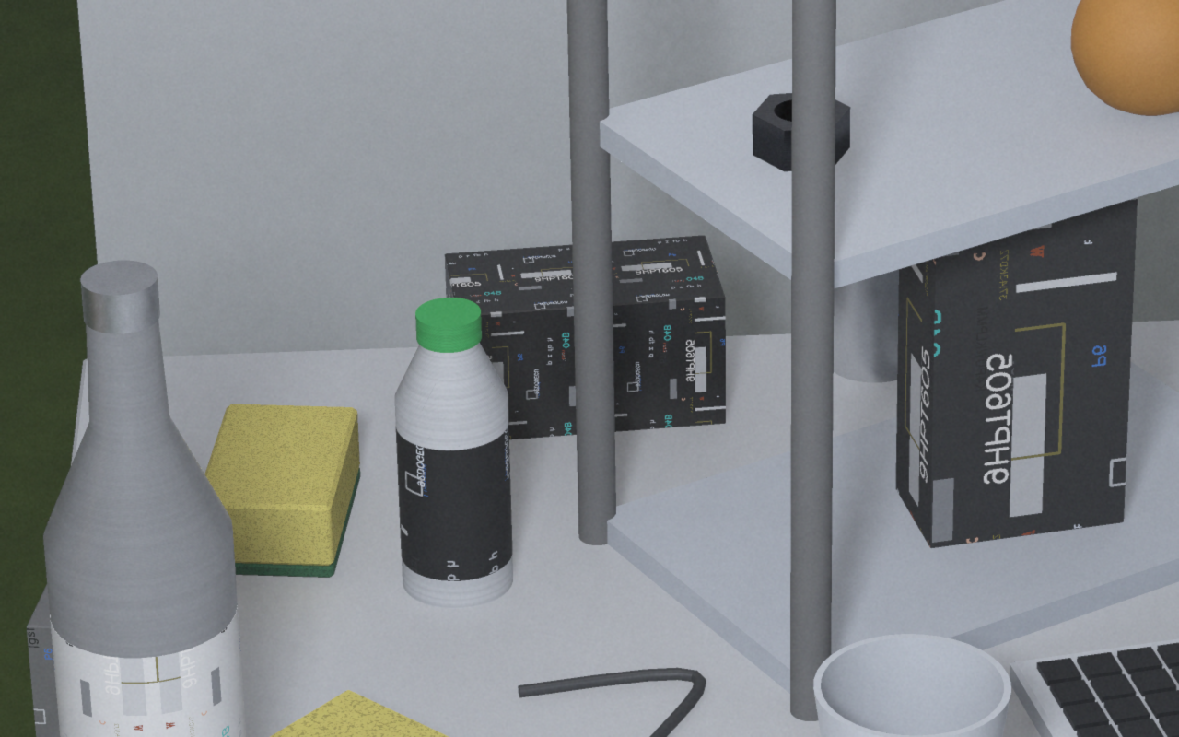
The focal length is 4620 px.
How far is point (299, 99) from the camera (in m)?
2.593
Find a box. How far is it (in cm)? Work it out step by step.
Location: (1018, 381)
Endpoints: (897, 370), (1129, 374)
Apparent size = √((1129 - 897)² + (374 - 370)²) = 232 px
True size ≈ 11.0 cm
Distance from the camera = focal length × true size / apparent size = 4620 × 11.0 / 232 = 219.1 cm
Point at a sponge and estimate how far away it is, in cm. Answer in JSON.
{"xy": [286, 485], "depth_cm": 218.5}
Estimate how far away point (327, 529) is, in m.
2.172
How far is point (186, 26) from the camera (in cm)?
256.8
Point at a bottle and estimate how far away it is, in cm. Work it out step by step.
Location: (139, 545)
Endpoints: (55, 506), (217, 496)
Apparent size = √((217 - 55)² + (506 - 496)²) = 162 px
True size ≈ 6.5 cm
Distance from the camera = focal length × true size / apparent size = 4620 × 6.5 / 162 = 185.4 cm
